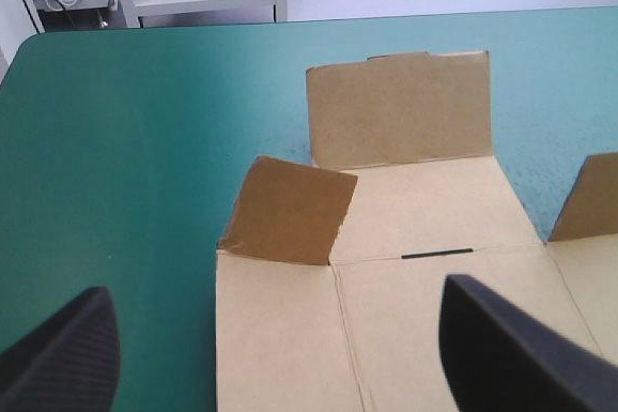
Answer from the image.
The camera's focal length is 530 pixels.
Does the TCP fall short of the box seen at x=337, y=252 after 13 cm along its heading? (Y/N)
Y
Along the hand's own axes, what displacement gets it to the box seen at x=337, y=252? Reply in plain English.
Go 5.5 cm to the right, 14.2 cm down and 29.1 cm forward.
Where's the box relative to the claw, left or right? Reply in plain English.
Right for the box.
